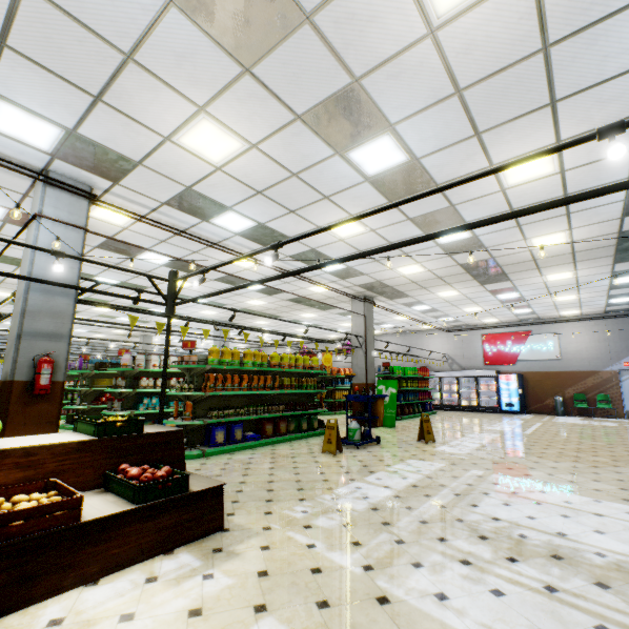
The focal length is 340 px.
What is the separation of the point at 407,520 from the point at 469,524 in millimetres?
679

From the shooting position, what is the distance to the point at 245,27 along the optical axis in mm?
3388

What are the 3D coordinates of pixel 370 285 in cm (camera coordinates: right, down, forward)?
(203, -103, 1209)

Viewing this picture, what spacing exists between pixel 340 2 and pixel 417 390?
655 inches

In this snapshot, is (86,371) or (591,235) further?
(86,371)

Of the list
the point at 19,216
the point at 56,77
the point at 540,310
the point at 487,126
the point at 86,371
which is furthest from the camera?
the point at 540,310

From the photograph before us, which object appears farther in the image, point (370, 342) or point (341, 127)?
point (370, 342)

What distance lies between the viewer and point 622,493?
15.7ft

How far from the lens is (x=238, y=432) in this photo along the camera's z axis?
7883 mm

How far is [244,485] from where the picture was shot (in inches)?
203

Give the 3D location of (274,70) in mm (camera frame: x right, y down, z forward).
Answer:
(-455, -2742, 3845)

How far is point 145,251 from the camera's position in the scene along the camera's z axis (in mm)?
9160

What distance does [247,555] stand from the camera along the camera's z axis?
3.04 m

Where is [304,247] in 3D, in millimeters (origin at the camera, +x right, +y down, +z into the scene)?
(-256, -1727, 8775)

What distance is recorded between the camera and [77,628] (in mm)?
2136

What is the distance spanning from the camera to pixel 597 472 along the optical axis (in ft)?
19.5

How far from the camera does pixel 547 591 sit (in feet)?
8.24

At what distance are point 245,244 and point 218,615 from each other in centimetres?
750

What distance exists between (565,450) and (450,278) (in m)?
5.70

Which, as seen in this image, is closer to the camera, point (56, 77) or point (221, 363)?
point (56, 77)

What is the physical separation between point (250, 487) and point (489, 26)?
6.30 meters

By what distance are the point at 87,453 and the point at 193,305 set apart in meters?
12.5

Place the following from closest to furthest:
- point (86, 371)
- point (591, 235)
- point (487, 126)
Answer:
1. point (487, 126)
2. point (591, 235)
3. point (86, 371)
